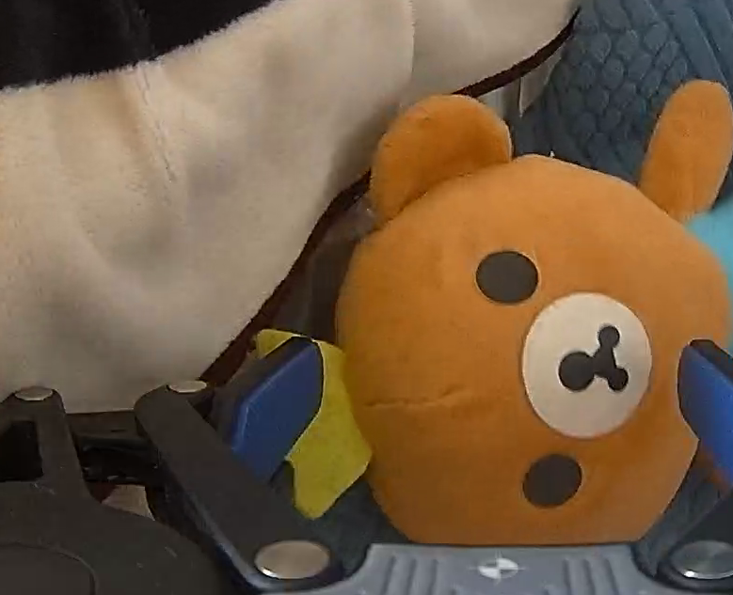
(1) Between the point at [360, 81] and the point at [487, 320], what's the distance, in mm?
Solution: 69
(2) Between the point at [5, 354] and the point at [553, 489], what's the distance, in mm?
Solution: 128
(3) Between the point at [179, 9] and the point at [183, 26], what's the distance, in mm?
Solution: 4
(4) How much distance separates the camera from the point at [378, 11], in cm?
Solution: 17.1
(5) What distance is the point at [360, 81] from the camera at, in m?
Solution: 0.178
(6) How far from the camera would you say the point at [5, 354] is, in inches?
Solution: 4.2
